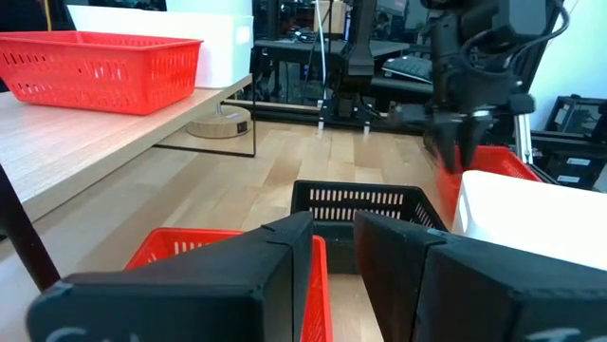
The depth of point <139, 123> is 268 mm.
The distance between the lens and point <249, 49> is 461 mm.
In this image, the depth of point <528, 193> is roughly 337 mm.
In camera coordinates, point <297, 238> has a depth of 73 mm.
